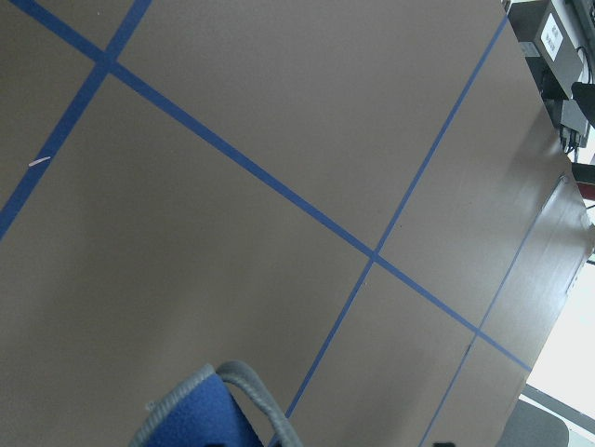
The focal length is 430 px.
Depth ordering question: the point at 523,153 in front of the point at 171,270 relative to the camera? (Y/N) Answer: N
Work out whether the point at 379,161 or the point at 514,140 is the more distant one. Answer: point at 514,140
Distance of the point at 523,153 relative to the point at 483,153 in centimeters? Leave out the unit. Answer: 13.4
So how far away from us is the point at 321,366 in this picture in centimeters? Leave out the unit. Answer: 57.6
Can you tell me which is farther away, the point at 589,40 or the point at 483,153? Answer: point at 589,40
